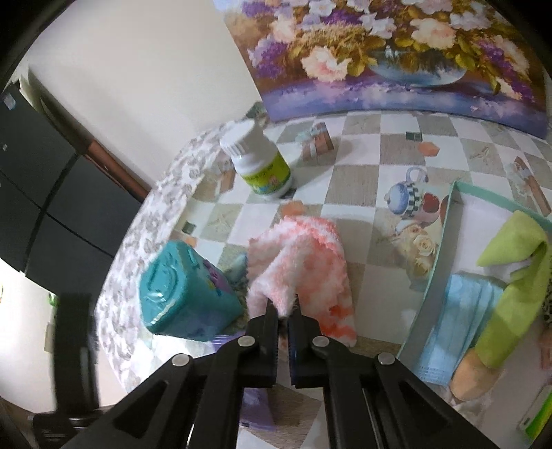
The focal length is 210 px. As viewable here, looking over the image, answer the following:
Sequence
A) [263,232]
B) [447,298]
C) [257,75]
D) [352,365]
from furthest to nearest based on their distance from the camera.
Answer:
[257,75] → [263,232] → [447,298] → [352,365]

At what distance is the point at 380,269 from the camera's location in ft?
0.594

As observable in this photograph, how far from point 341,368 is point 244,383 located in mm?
36

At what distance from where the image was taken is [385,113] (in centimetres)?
27.5

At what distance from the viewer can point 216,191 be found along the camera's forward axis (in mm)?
357

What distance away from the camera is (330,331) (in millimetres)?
145

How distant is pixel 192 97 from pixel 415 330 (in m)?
0.720

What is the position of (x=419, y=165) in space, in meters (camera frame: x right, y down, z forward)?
(0.171, -0.094, 0.206)

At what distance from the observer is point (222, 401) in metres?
0.048

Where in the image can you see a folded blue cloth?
[459, 311]

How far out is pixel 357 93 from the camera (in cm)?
28.0

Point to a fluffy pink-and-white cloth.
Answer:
(311,256)

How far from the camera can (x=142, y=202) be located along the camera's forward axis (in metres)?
1.276

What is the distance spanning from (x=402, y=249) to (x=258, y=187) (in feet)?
0.602

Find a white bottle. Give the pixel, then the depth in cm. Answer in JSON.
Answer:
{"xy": [259, 162], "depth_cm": 23.2}

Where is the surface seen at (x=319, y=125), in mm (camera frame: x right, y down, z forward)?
(71, -207, 329)

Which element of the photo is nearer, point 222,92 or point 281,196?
point 281,196

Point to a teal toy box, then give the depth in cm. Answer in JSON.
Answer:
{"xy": [183, 297], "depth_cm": 15.6}

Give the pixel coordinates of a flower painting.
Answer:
[397, 52]

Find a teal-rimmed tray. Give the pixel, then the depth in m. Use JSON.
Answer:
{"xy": [445, 242], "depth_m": 0.155}

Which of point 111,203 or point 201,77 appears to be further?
point 111,203

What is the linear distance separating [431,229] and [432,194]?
0.145 ft

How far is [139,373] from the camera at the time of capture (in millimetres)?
246
